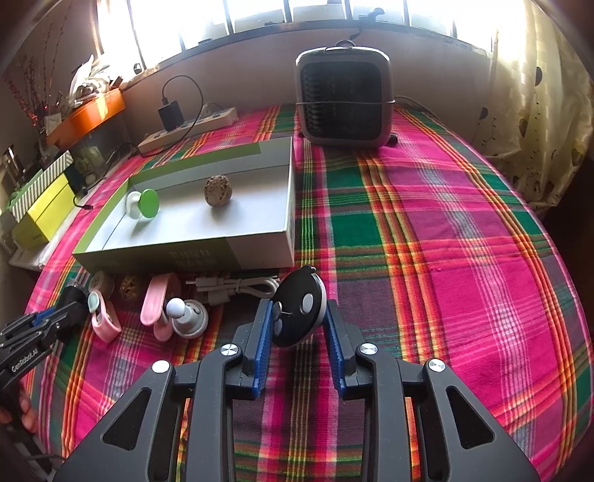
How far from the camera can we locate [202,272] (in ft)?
0.545

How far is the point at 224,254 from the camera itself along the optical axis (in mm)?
147

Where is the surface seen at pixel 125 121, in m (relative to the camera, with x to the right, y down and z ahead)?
(-0.514, -0.386, 0.467)

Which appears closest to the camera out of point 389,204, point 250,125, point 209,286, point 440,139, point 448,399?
point 448,399

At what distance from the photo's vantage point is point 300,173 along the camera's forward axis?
0.789 feet

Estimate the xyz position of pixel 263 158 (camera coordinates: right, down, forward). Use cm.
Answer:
(-3.6, -10.2, 24.4)

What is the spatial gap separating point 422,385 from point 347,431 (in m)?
0.054

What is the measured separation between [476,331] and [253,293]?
150mm

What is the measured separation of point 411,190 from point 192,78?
1.898ft

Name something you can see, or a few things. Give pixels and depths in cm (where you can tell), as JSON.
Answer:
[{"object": "black round disc", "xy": [299, 307], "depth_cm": 11.0}, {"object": "window", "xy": [259, 14]}]

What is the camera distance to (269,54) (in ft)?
1.267

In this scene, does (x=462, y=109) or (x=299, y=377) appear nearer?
(x=299, y=377)

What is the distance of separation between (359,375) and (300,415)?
5.3 cm

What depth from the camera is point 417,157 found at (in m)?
0.242

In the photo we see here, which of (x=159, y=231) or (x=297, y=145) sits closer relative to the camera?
(x=159, y=231)

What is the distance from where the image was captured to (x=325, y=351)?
4.67 inches

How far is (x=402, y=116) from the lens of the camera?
0.362m

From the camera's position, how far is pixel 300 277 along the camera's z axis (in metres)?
0.118
